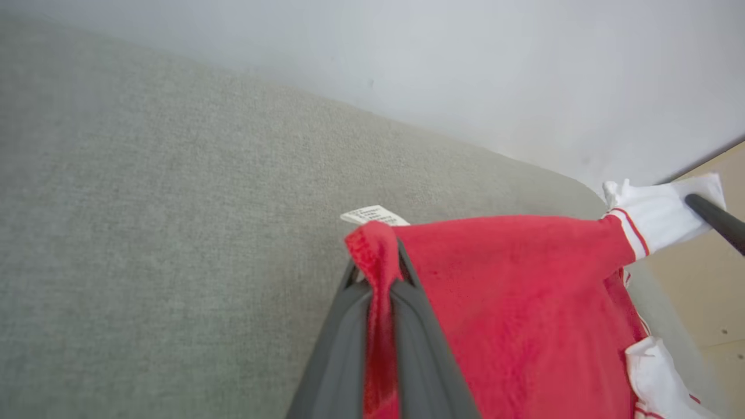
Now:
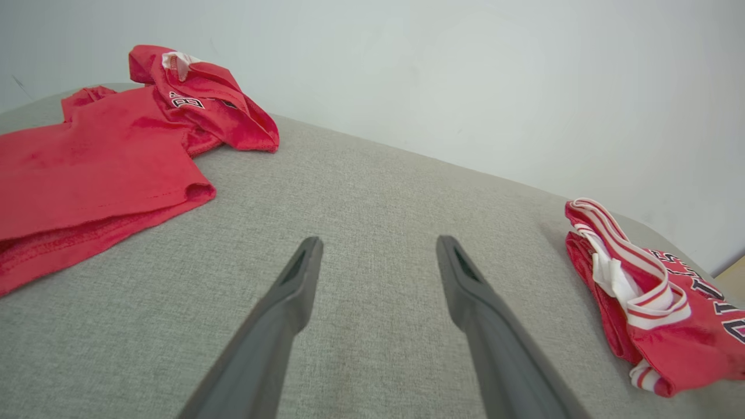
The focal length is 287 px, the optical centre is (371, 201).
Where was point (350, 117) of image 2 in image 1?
[259, 26]
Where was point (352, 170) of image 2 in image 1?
[205, 253]
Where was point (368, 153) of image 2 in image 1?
[257, 177]
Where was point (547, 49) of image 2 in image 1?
out of view
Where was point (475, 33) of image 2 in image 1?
out of view
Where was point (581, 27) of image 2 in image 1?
out of view
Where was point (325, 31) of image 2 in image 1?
out of view
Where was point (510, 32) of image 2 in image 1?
out of view
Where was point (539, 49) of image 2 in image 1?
out of view
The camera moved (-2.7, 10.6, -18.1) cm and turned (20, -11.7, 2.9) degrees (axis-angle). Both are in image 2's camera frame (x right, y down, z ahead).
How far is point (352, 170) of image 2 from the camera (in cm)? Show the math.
Same point in image 1: (205, 253)
Lens distortion: small
With the camera's turn undone = (205, 253) rotated by (-20, 11.7, -2.9) degrees = (265, 365)
Parallax in y = 365 - 170 = 195 px
Pixels from centre = 365 - 201 = 164 px
Depth = (focal length * move down - pixels from centre * move ahead) / parallax = (287 * 10.6 - 164 * (-18.1)) / 195 = (3042.2 - (-2968.4)) / 195 = 6010.6 / 195 = 30.8 cm
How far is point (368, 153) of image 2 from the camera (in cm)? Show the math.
Same point in image 1: (257, 177)
Lens distortion: small
With the camera's turn undone = (257, 177) rotated by (-20, 11.7, -2.9) degrees = (320, 282)
Parallax in y = 282 - 153 = 129 px
Pixels from centre = 282 - 201 = 81 px
Depth = (focal length * move down - pixels from centre * move ahead) / parallax = (287 * 10.6 - 81 * (-18.1)) / 129 = (3042.2 - (-1466.1)) / 129 = 4508.3 / 129 = 34.9 cm
